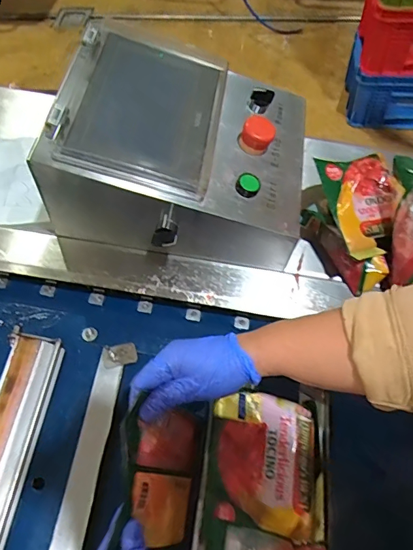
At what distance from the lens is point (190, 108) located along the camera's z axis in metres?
0.522

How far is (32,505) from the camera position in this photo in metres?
0.450

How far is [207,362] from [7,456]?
23.5 cm

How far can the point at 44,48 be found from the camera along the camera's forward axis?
7.196 ft

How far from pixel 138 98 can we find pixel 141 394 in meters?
0.325

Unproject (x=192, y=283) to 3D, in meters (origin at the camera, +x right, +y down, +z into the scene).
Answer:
(-0.018, 0.010, 0.552)

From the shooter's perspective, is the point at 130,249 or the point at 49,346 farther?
the point at 130,249

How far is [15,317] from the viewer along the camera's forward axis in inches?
21.28

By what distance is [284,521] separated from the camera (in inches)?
17.56

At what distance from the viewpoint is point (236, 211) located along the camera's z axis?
1.616ft

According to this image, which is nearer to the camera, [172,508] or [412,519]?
[172,508]

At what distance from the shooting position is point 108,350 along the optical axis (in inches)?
20.73

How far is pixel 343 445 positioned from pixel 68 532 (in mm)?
390

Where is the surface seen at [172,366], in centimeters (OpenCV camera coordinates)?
(-3.2, 8.7, 41.8)

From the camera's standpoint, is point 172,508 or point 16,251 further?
point 16,251

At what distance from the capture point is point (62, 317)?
54.9 centimetres

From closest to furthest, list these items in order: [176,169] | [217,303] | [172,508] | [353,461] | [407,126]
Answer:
[172,508]
[176,169]
[217,303]
[353,461]
[407,126]

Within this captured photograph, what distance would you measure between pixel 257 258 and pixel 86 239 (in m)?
0.220

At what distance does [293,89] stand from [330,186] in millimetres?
1557

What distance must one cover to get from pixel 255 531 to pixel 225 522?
31mm

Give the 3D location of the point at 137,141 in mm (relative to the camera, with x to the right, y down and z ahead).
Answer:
(-75, -145, 479)

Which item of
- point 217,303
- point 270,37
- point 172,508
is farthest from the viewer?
point 270,37

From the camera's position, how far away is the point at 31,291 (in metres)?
0.566
